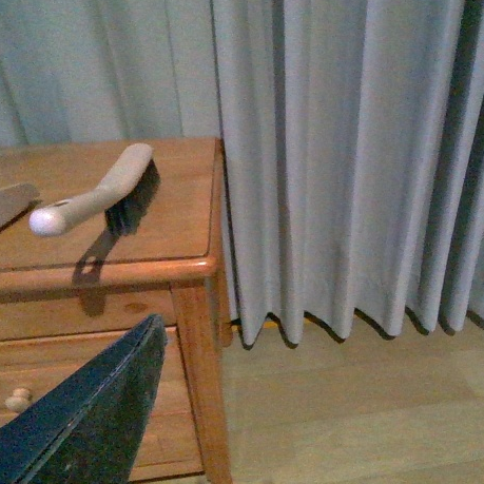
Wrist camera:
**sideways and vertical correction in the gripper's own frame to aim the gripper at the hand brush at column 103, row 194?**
0.205 m left, then 0.106 m down

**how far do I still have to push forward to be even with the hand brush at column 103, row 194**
roughly 0.309 m

